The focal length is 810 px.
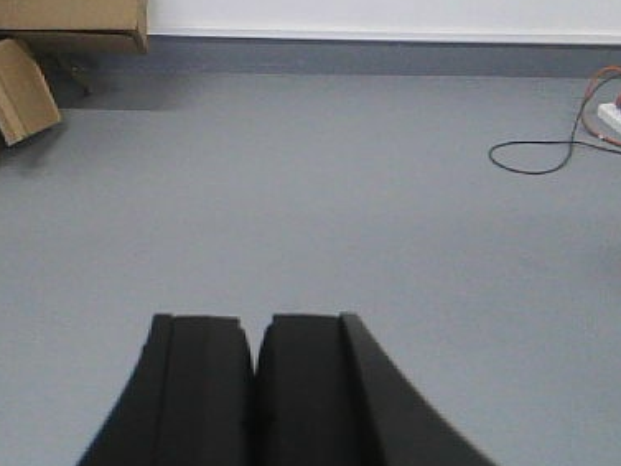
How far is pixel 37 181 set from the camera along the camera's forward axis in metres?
1.784

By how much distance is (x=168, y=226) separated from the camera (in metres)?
1.677

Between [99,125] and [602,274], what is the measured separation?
1.198 m

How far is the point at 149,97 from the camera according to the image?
2135 mm

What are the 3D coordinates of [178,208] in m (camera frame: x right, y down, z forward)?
(-0.281, -0.052, 1.727)

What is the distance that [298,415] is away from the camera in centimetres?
10.8

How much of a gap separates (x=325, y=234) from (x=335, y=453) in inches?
62.21

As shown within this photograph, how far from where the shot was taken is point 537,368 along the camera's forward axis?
4.651ft

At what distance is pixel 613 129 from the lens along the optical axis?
2.096m

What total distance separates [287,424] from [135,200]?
1.685m

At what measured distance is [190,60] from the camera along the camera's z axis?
88.54 inches

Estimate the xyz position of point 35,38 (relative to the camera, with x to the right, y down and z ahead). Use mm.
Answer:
(-650, -459, 1862)

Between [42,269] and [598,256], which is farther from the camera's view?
[598,256]

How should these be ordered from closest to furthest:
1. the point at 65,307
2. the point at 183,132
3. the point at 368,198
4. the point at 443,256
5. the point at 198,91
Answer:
the point at 65,307
the point at 443,256
the point at 368,198
the point at 183,132
the point at 198,91

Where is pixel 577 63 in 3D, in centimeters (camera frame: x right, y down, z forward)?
(74.5, -47.8, 231.2)

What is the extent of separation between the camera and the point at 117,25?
1.832 m

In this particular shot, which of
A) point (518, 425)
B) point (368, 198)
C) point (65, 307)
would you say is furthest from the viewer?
point (368, 198)

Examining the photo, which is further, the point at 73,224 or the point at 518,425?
the point at 73,224

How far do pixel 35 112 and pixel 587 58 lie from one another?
4.906 feet

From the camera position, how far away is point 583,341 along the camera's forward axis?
147.6cm

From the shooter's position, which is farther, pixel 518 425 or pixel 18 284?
pixel 18 284

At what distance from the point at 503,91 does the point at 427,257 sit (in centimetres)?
81.3

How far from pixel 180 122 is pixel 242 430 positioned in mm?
1984
